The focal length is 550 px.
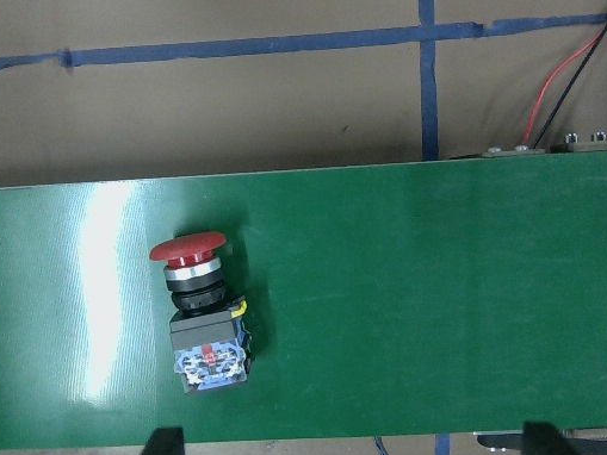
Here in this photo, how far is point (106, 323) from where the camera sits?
30.8 centimetres

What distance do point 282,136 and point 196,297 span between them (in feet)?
0.435

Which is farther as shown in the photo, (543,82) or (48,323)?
(543,82)

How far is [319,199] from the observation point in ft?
0.966

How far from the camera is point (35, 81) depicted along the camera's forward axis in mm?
367

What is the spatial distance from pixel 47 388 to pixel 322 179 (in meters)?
0.196

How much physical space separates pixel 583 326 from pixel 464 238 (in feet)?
0.265

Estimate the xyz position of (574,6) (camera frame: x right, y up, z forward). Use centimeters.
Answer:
(17.1, 14.0, 34.5)

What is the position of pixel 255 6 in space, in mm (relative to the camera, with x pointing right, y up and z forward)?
(-31, 142, 355)

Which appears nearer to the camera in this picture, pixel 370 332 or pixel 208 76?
pixel 370 332

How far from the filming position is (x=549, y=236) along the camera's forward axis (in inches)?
11.43

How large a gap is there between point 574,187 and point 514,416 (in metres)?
0.128

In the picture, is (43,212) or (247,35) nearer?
(43,212)

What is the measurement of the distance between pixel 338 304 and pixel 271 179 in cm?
7.7

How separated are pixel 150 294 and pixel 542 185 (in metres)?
0.219

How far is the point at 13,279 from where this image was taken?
308 millimetres

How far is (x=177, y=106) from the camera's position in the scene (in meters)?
0.364

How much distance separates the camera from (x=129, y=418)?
0.312 m

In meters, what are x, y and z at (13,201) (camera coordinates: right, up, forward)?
(-0.158, 0.014, 0.304)

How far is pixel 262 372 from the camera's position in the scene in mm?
305

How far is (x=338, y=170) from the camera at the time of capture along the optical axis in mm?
292
